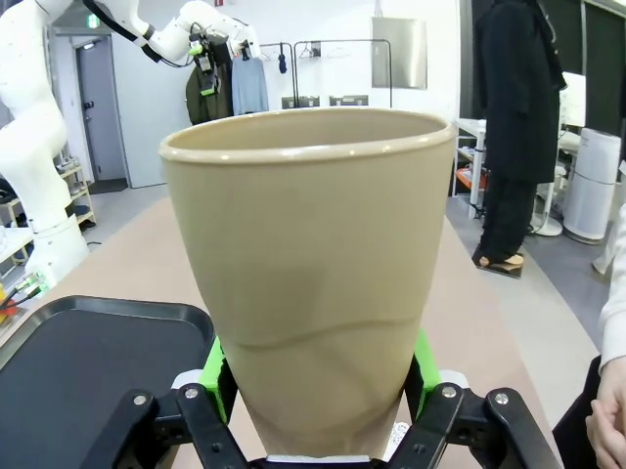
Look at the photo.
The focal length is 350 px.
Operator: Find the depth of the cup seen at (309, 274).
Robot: Approx. 70 mm.
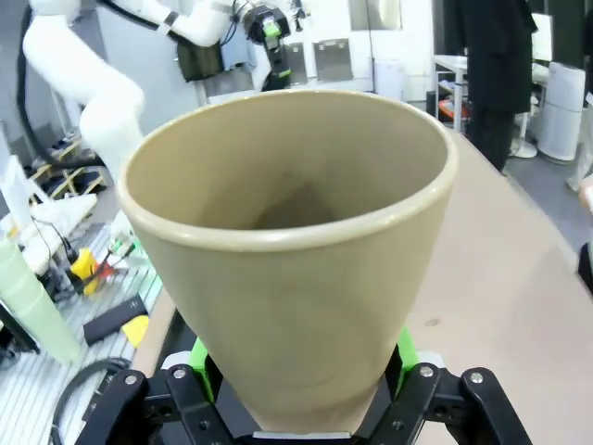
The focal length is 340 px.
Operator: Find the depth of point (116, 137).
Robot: Approx. 572 mm.
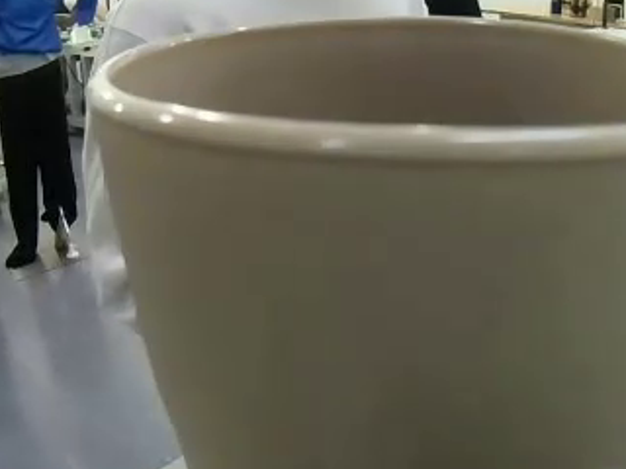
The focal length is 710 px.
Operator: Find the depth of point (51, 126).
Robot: Approx. 3018 mm.
